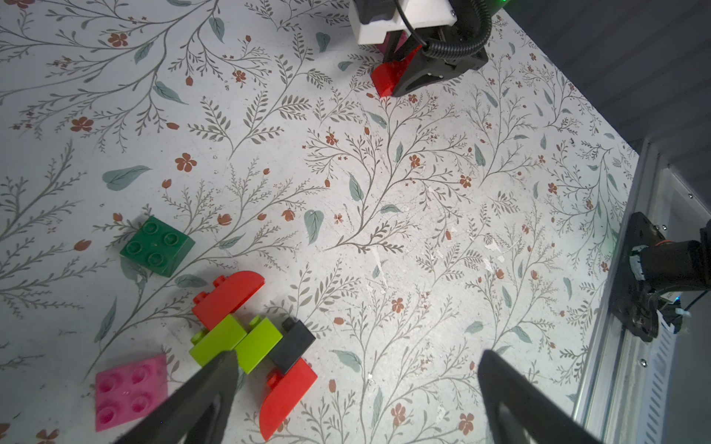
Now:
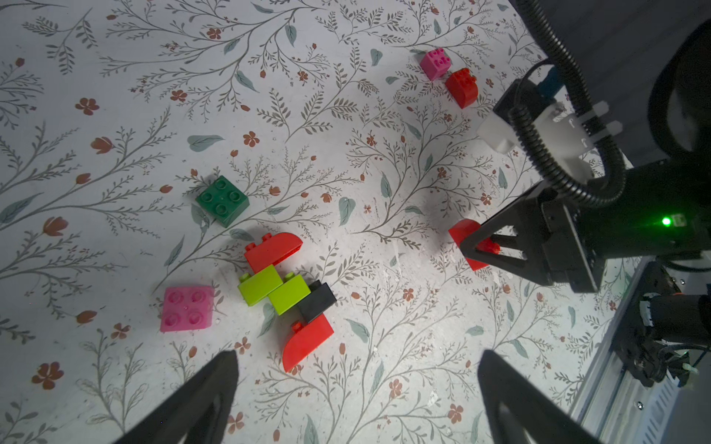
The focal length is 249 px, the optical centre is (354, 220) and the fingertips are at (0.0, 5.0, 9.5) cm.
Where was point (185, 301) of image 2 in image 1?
[124, 385]
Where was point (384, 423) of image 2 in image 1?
out of view
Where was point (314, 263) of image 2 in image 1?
[285, 295]
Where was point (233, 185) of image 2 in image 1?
[168, 225]
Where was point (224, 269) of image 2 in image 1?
[175, 327]
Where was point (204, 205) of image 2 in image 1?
[133, 258]
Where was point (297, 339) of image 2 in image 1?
[275, 395]
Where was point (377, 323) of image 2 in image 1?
[368, 346]
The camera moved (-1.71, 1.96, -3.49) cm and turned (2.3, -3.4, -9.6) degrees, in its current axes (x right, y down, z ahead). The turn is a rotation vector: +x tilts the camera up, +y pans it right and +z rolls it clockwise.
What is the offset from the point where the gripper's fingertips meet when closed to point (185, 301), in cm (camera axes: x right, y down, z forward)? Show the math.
Same point in image 1: (124, 385)
Lens distortion: small
Corrected for the turn = (124, 385) rotated by (-2.3, 3.4, 9.6) degrees = (121, 351)
Parallax in x = 121 - 185 = -64 px
Pixels from centre = 121 - 354 = -233 px
Depth = (focal length · move right - pixels from centre · move ahead) / parallax = (249 · (-1.71) - (-233) · (-3.49)) / (-64) = (-425.79 - 813.17) / (-64) = -1238.96 / (-64) = 19.4 cm
Right of the camera ≈ -13.3 cm
Down from the camera ≈ 5.9 cm
From the fingertips = (right, down, depth) - fingertips = (-13.3, 5.9, 19.4) - (0.0, 5.0, 9.5) = (-13.3, 0.9, 9.9) cm
If I closed now, would that point be between the fingertips? no
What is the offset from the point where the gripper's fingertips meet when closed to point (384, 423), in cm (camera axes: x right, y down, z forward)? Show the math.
Same point in image 1: out of view, so can't triangulate
Depth by eye ≈ 23.7 cm
Right of the camera ≈ 2.9 cm
Down from the camera ≈ 18.2 cm
From the fingertips = (right, down, depth) - fingertips = (2.9, 18.2, 23.7) - (0.0, 5.0, 9.5) = (2.9, 13.2, 14.2) cm
If I closed now, would that point be between the fingertips? no
